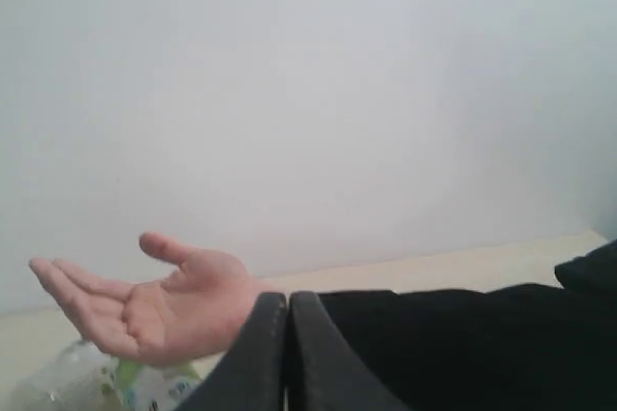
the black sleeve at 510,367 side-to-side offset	11.7 cm to the right
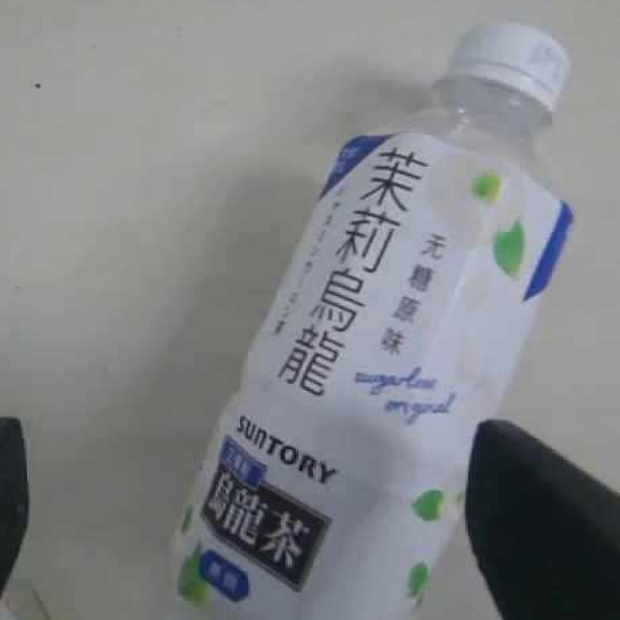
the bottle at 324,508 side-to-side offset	1.8 cm to the right
